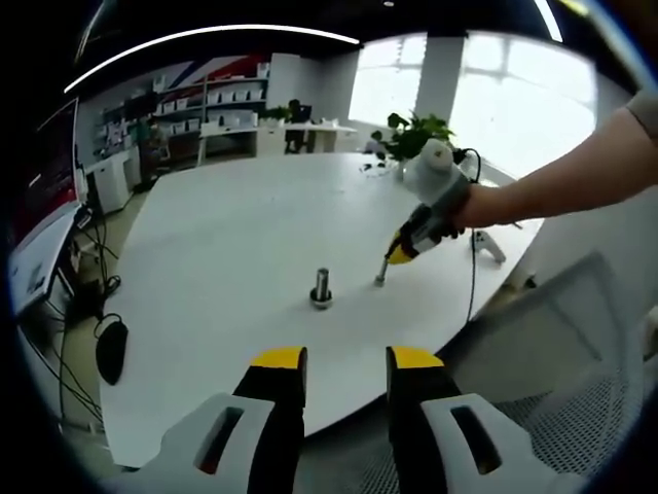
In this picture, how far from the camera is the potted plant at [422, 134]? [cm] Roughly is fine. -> 88
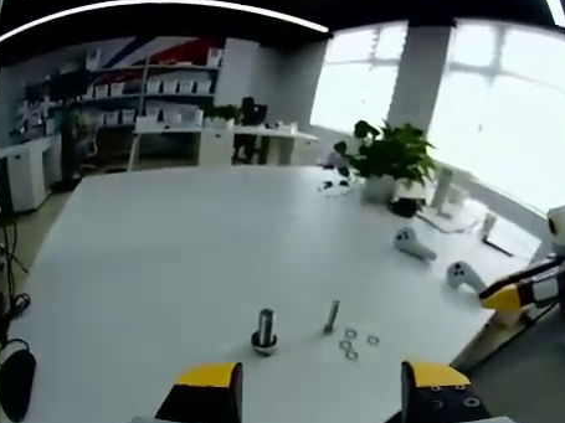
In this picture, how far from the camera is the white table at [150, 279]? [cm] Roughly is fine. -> 43
